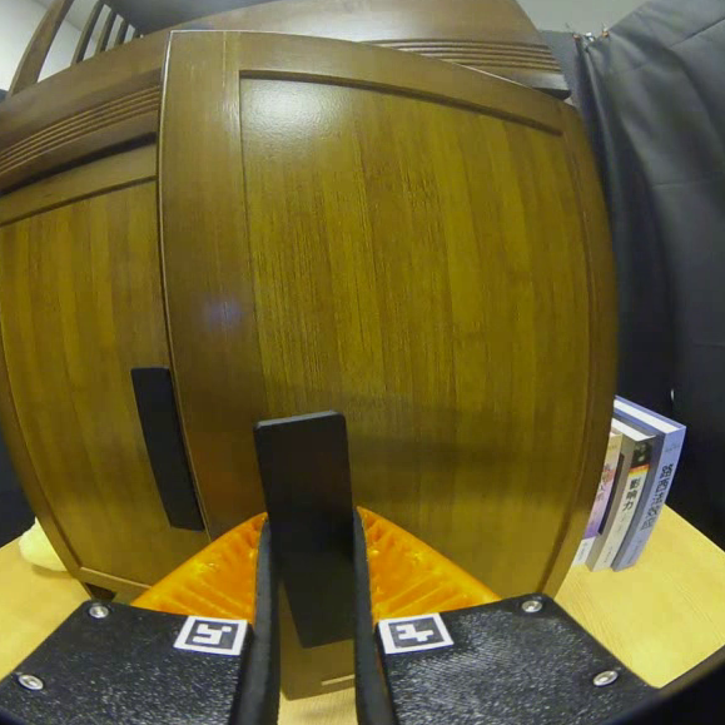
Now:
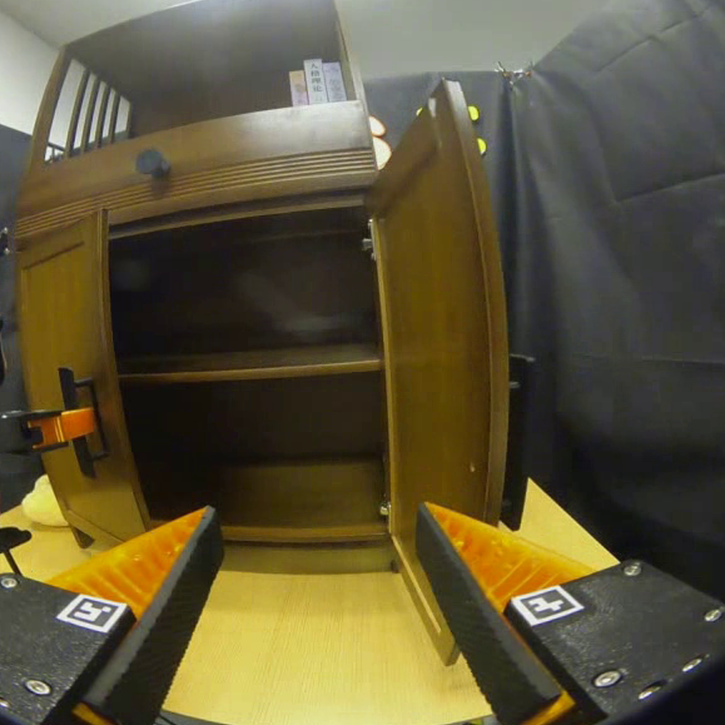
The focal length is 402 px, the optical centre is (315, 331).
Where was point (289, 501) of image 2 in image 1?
hidden
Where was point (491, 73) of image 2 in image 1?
[560, 33]
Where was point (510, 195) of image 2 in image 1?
[599, 160]
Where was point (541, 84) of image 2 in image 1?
[625, 46]
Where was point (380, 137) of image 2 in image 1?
hidden
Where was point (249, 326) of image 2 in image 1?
hidden
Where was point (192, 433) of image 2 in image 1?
hidden
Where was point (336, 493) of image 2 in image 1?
hidden
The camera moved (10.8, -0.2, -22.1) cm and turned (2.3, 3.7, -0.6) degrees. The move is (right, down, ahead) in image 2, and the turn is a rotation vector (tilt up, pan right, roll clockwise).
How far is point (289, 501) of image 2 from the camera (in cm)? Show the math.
In image 1: hidden, so can't triangulate
Depth: about 64.0 cm
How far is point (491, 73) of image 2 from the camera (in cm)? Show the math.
In image 1: (560, 33)
Lens distortion: too large to triangulate
Depth: about 104.2 cm
